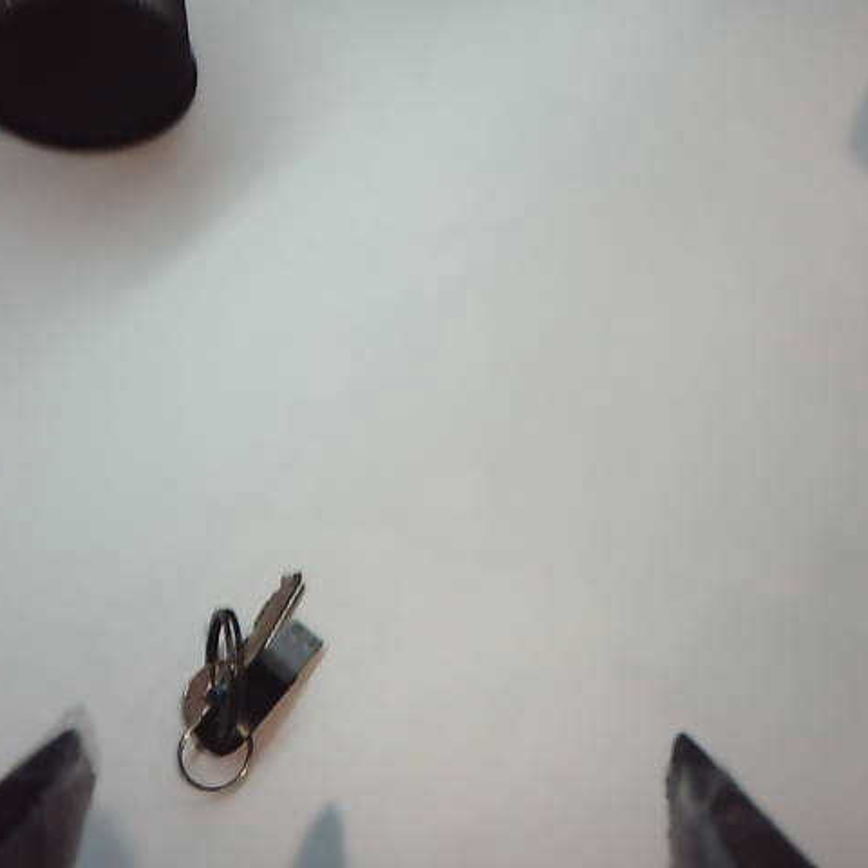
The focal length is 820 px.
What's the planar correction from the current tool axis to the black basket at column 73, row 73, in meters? Left 0.136 m, then up 0.048 m.
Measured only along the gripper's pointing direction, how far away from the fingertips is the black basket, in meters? 0.272 m.
